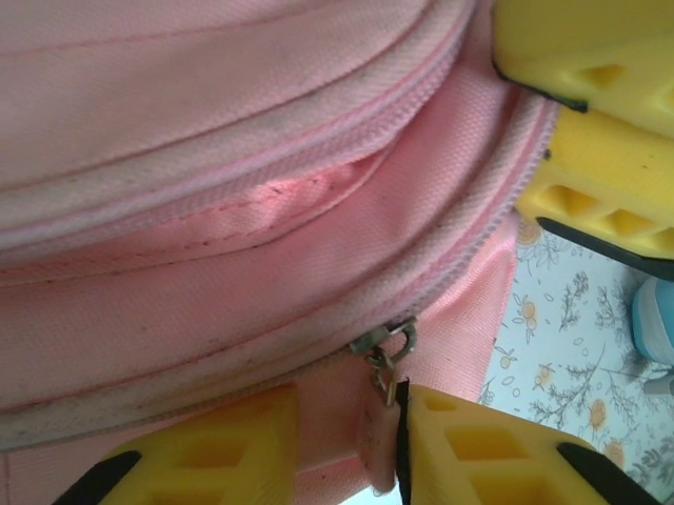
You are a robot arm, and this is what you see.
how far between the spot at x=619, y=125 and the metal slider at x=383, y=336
About 5.7 cm, straight-line.
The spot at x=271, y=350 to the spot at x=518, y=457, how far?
Just about 4.7 cm.
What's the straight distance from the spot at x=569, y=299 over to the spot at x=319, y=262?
Straight line: 28.8 cm.
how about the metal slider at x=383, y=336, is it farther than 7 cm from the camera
Yes
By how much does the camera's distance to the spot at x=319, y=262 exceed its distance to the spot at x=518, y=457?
by 2.3 cm
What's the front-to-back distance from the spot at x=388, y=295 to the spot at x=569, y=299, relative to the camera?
My estimate is 22.8 cm.
